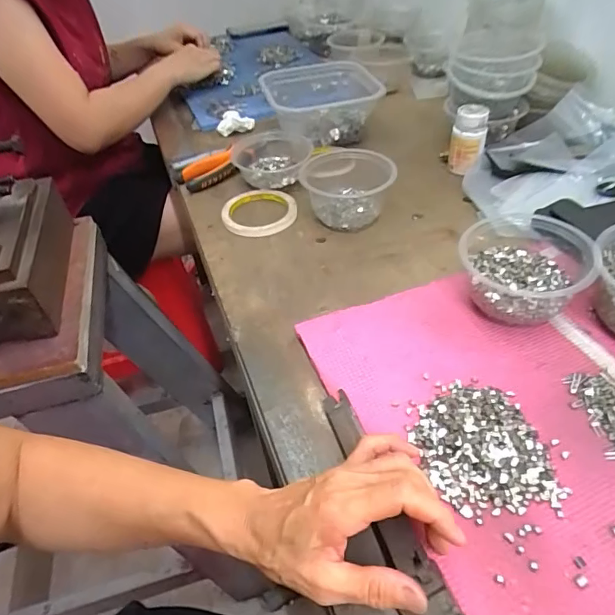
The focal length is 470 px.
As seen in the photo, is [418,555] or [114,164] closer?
[418,555]

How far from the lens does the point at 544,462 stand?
0.34m

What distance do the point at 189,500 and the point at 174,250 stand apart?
2.500 feet

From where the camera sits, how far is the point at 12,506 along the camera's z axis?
343 millimetres

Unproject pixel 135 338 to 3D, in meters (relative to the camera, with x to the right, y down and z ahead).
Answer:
(-0.331, 0.059, 0.909)

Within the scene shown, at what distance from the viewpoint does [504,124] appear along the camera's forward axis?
666mm

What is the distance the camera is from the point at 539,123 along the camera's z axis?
0.64 metres

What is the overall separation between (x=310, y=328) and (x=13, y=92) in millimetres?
656

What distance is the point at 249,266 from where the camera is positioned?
1.781ft

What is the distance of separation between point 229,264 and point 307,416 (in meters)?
0.22

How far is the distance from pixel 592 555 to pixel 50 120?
2.830 feet

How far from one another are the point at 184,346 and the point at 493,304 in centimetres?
68.7

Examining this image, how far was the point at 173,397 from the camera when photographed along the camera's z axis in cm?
105.9

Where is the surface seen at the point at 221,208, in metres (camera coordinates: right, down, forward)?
(-0.112, -0.129, 0.618)

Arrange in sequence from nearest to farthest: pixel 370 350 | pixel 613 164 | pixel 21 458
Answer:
1. pixel 21 458
2. pixel 370 350
3. pixel 613 164

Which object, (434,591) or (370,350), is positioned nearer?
(434,591)

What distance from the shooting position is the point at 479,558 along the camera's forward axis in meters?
0.30

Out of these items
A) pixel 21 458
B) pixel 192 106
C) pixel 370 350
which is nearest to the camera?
pixel 21 458

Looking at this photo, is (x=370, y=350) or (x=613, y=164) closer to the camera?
(x=370, y=350)

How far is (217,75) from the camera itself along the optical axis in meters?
0.91

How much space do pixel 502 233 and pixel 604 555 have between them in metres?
0.34

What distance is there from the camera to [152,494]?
336 mm

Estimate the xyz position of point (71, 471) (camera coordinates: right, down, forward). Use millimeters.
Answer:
(-175, 122, 351)
